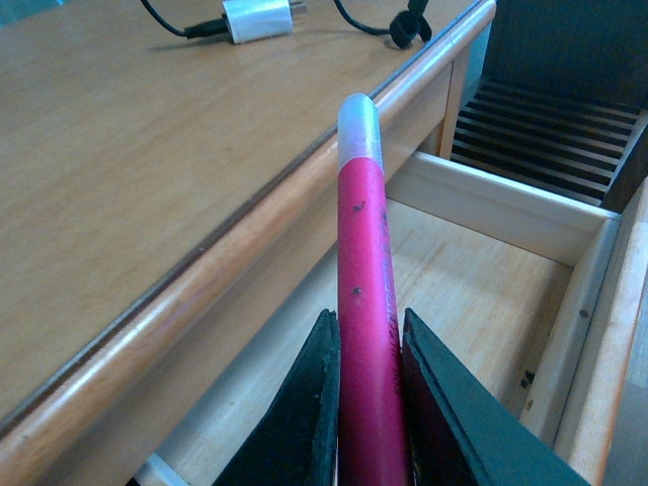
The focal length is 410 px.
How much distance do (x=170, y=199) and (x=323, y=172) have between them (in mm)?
75

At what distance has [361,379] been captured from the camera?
8.4cm

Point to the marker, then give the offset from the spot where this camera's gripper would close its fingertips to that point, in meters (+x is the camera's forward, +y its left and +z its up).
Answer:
[363,305], offset (-0.006, -0.001, 0.008)

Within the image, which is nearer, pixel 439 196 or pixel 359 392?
pixel 359 392

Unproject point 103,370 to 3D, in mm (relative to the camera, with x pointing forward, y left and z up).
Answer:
(139, 77, -42)

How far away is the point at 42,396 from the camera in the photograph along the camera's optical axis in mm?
132

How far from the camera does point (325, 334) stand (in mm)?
86

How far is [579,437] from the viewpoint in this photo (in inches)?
7.55

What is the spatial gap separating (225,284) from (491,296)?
28.0 cm

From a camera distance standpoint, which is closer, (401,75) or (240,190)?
(240,190)

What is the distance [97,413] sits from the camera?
0.461 feet

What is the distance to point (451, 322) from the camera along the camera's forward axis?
0.356 m

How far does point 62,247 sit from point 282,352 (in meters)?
0.218

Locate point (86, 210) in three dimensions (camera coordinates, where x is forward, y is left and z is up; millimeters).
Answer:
(191, 113, 18)

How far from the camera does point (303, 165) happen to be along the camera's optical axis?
0.201 meters

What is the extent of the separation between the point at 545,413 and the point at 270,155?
21.3 centimetres

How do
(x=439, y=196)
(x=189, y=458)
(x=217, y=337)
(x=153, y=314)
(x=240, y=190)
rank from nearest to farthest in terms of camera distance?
(x=153, y=314)
(x=240, y=190)
(x=217, y=337)
(x=189, y=458)
(x=439, y=196)

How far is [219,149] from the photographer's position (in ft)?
0.703
